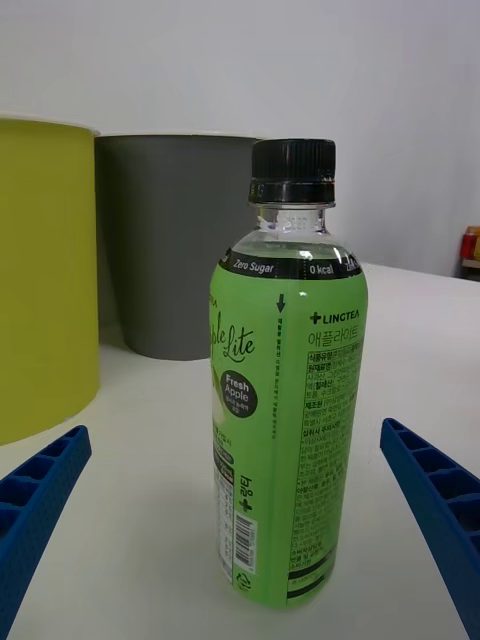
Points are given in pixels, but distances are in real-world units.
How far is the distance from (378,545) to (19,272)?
0.28 metres

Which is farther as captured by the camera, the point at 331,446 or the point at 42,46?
the point at 42,46

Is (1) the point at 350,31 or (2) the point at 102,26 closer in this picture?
(2) the point at 102,26

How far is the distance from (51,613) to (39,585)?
1.9cm

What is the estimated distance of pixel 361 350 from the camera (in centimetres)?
15.4

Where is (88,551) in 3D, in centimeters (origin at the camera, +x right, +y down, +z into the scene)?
(-8.4, 12.8, 21.7)

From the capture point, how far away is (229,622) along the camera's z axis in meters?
0.18

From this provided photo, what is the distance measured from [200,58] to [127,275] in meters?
0.35

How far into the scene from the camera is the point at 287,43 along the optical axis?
0.65 metres

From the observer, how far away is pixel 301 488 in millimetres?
159

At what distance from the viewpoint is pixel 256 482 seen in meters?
0.16

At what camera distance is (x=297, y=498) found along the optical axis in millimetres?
160

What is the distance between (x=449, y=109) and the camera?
1211 millimetres

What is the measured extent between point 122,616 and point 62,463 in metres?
0.12

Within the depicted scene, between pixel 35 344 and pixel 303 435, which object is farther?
pixel 35 344

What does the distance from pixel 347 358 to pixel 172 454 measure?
193 millimetres

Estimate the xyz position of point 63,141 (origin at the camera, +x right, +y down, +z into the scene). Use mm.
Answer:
(-117, -121, 260)

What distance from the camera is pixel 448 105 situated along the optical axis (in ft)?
3.93

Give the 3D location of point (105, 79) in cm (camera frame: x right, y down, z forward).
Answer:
(-15.6, -28.5, 45.7)

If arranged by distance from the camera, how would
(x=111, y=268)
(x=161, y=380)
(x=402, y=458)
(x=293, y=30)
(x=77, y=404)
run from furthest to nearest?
(x=293, y=30) → (x=111, y=268) → (x=161, y=380) → (x=77, y=404) → (x=402, y=458)

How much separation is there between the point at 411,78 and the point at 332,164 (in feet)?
3.60

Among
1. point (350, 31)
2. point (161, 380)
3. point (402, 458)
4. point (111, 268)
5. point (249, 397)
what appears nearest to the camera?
point (402, 458)

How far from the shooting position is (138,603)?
0.621ft
